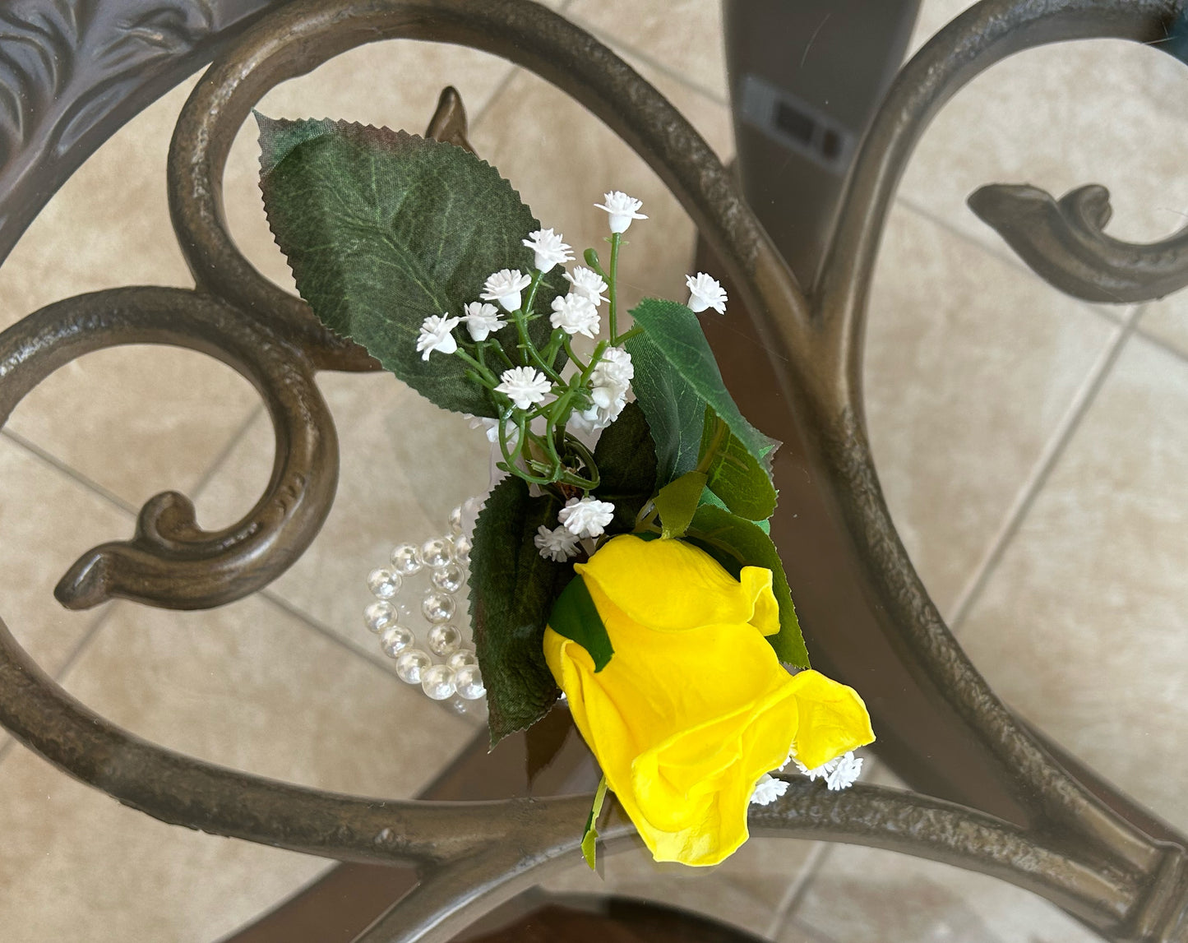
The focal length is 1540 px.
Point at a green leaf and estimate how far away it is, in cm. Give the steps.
Pixel: (395, 241)
Opposite edges: (256, 113), (558, 367)
Apparent span = sqrt((558 - 256)**2 + (367 - 113)**2) = 395 px
Real span ~ 7.6 cm
Distance from the camera = focal length * real span / apparent span = 1540 * 7.6 / 395 = 29.6 cm
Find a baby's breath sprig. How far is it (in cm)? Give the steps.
Pixel: (538, 376)
Opposite edges: (545, 230), (552, 555)
Apparent span = sqrt((552 - 545)**2 + (555 - 230)**2) = 325 px
Real span ~ 6.2 cm
Distance from the camera = focal length * real span / apparent span = 1540 * 6.2 / 325 = 29.4 cm
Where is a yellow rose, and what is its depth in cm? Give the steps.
Pixel: (694, 694)
Opposite edges: (618, 537), (746, 838)
Apparent span = sqrt((746 - 618)**2 + (838 - 537)**2) = 327 px
Real span ~ 5.7 cm
Distance from the camera = focal length * real span / apparent span = 1540 * 5.7 / 327 = 26.8 cm
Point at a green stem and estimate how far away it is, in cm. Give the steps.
Pixel: (612, 283)
Opposite edges: (613, 336), (614, 233)
Apparent span = sqrt((614 - 613)**2 + (336 - 233)**2) = 103 px
Real span ~ 2.0 cm
Distance from the camera = focal length * real span / apparent span = 1540 * 2.0 / 103 = 29.9 cm
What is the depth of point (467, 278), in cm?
30.1
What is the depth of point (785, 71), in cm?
41.5
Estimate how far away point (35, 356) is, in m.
0.371
